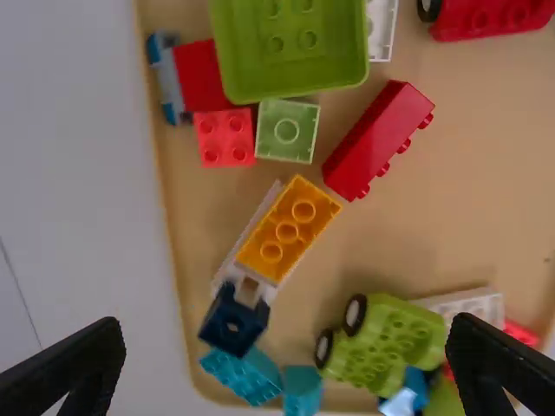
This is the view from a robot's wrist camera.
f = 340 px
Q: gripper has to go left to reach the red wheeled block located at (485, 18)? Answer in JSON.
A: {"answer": false}
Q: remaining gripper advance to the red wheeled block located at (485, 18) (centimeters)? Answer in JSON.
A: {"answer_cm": 11.4}
